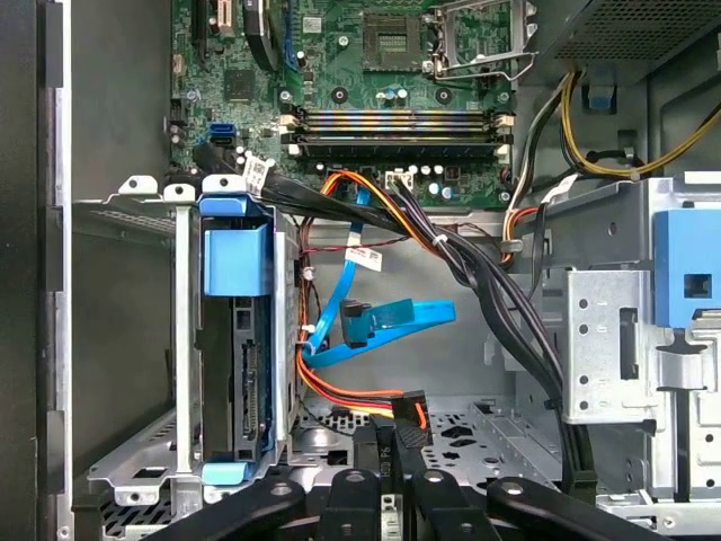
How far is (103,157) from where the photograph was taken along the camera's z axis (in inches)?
8.74

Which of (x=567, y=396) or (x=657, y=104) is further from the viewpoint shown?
(x=657, y=104)

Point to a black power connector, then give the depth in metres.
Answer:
(408, 407), 0.181 metres

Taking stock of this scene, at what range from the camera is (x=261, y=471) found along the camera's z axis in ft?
0.605

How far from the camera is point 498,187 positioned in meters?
0.324

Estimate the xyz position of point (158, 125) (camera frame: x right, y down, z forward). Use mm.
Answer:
(-133, -100, 297)

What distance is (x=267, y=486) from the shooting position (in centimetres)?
10.7

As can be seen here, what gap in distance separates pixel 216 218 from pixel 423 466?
12.3 centimetres

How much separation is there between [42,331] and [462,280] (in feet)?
0.687

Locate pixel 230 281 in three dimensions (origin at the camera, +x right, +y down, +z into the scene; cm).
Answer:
(-5.1, 0.2, 17.8)

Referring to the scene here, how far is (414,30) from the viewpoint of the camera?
1.052 feet

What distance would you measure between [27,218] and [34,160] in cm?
2.1

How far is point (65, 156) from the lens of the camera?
0.552 feet

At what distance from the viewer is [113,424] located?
233 millimetres

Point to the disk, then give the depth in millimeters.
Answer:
(250, 384), 184 millimeters

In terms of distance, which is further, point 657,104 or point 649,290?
point 657,104

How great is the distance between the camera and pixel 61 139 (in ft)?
0.552

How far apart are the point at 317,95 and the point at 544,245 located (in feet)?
0.619

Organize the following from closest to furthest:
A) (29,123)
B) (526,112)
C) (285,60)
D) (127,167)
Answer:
(29,123), (127,167), (285,60), (526,112)

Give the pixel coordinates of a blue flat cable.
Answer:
(389, 321)
